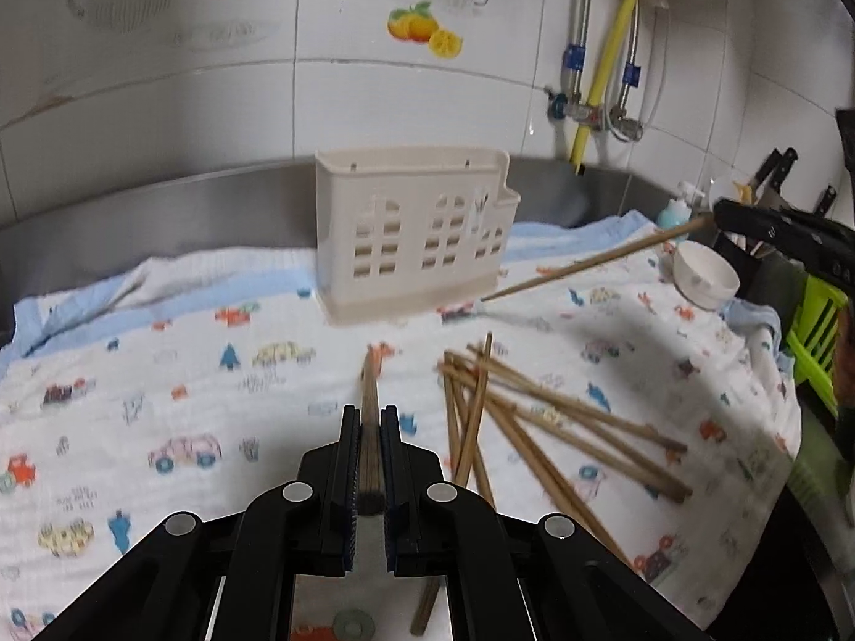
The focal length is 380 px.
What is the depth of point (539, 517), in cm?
20.3
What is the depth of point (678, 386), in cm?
29.4
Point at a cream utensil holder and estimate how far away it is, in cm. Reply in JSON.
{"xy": [412, 231], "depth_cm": 30.2}
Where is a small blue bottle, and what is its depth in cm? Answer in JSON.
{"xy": [675, 213], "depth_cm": 47.5}
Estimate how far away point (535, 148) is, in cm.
49.4
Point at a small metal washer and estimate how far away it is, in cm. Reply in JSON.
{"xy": [355, 626], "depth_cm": 15.0}
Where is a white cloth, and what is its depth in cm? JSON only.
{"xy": [121, 392], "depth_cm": 25.3}
